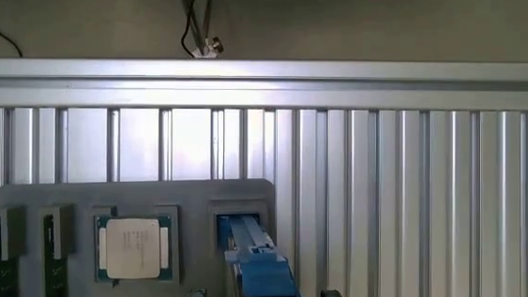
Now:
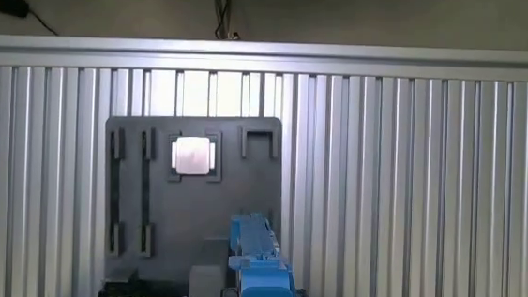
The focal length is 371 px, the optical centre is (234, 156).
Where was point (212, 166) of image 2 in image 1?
[165, 264]
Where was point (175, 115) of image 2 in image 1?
[109, 180]
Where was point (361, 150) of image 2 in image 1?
[399, 224]
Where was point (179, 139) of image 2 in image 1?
[110, 222]
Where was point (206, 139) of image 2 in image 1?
[154, 221]
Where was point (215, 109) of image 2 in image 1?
[171, 166]
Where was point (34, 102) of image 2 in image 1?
out of view
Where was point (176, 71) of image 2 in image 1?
[108, 109]
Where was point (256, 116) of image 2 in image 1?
[235, 179]
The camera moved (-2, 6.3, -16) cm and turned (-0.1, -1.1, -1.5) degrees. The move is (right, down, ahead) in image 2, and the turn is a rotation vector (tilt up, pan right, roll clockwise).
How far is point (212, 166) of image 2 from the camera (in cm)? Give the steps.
In image 1: (165, 264)
Lens distortion: small
Without the rotation = (165, 264) rotated by (0.1, 1.1, 1.5) degrees = (170, 261)
Disparity in y = 261 − 166 = 95 px
Pixels from centre = 261 − 156 = 105 px
Depth = (focal length × move down − pixels from centre × move ahead) ÷ disparity = (371 × 6.3 − 105 × (-16)) ÷ 95 = (2337.3 − (-1680)) ÷ 95 = 4017.3 ÷ 95 = 42.3 cm
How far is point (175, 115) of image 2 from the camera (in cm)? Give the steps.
In image 1: (109, 180)
Lens distortion: small
Without the rotation = (109, 180) rotated by (0.1, 1.1, 1.5) degrees = (116, 176)
Disparity in y = 176 − 115 = 61 px
Pixels from centre = 176 − 156 = 20 px
Depth = (focal length × move down − pixels from centre × move ahead) ÷ disparity = (371 × 6.3 − 20 × (-16)) ÷ 61 = (2337.3 − (-320)) ÷ 61 = 2657.3 ÷ 61 = 43.6 cm
